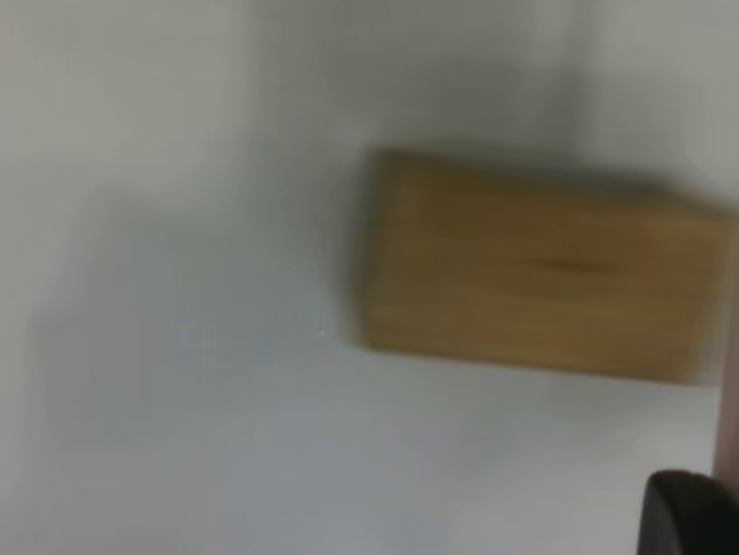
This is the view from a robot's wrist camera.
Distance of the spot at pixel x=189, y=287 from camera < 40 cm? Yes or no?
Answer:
yes
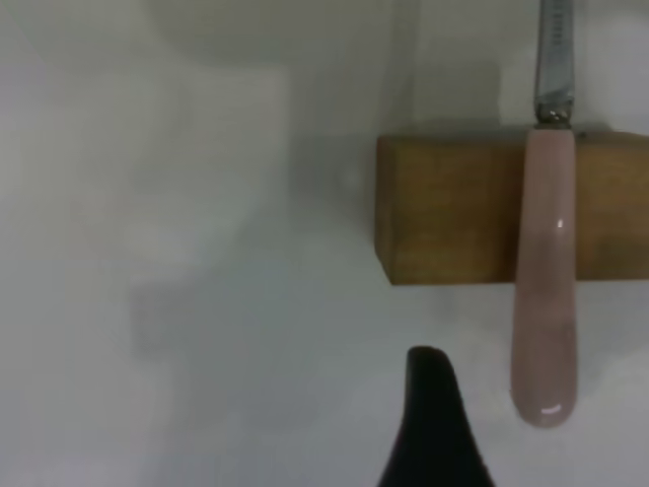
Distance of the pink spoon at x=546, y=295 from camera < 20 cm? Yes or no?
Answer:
yes
